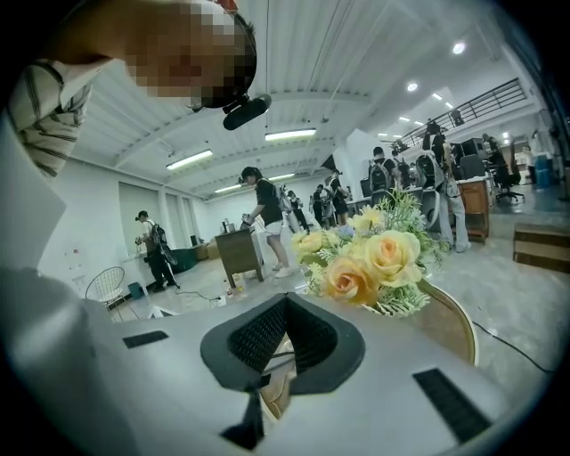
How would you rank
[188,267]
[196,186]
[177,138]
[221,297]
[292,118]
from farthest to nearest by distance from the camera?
[196,186] → [188,267] → [292,118] → [177,138] → [221,297]

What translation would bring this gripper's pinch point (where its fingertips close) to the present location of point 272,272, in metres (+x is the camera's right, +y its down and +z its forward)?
(-0.190, 0.639, 1.846)

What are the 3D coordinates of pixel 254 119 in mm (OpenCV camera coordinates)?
(-642, -2149, 2258)

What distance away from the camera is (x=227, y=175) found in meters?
4.320

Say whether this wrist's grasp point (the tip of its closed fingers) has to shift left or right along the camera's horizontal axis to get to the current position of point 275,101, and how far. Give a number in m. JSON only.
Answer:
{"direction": "left", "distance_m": 0.161}

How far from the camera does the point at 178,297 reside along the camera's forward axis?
154.0 centimetres

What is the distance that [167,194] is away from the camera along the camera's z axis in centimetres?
357.5

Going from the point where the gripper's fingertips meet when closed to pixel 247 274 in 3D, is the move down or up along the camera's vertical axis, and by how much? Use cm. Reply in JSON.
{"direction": "down", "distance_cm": 72.7}

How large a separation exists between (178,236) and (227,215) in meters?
1.868

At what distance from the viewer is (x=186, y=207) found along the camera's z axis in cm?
414.5

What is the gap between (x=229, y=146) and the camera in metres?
2.927

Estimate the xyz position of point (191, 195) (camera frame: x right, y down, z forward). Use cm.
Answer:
(-339.9, -109.7, 416.1)

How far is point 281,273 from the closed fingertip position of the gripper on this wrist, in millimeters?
1753

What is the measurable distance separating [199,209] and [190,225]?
67.4cm

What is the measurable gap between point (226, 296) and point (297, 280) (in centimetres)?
90.9

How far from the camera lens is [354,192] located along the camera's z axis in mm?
3570

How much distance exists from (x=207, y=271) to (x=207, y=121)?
3072 millimetres

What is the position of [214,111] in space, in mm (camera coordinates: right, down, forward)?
(-1143, -1822, 1597)

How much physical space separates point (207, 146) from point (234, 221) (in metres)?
2.508

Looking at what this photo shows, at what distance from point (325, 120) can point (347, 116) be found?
36.39 inches

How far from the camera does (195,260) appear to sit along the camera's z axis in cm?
360.5

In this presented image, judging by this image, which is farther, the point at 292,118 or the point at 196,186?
the point at 196,186

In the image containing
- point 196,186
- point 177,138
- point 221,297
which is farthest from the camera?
point 196,186

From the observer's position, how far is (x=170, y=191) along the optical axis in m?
3.568

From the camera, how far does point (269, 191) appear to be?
164.9 cm

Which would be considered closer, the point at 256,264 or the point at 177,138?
the point at 256,264

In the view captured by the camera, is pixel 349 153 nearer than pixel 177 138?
No
